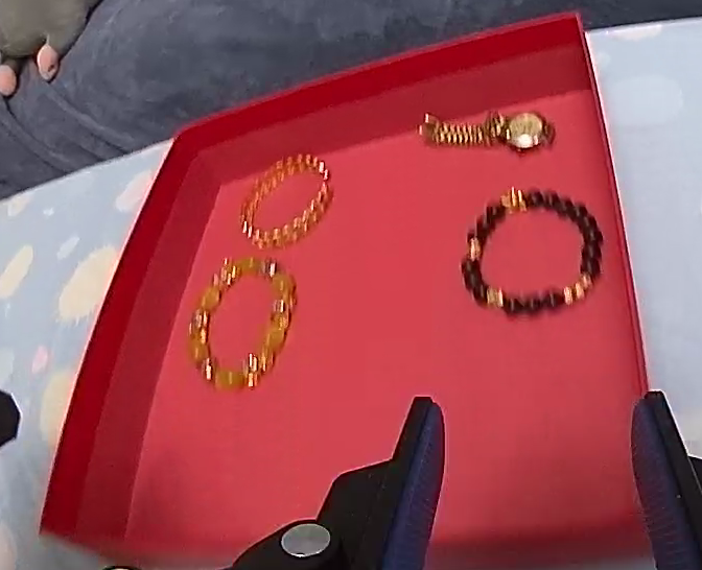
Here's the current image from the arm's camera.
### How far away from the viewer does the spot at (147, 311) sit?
32.8cm

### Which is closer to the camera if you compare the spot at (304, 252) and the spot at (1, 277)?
the spot at (304, 252)

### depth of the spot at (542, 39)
28.7cm

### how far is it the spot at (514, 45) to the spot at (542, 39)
1.4cm

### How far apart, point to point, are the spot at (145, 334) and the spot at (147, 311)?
1.2cm

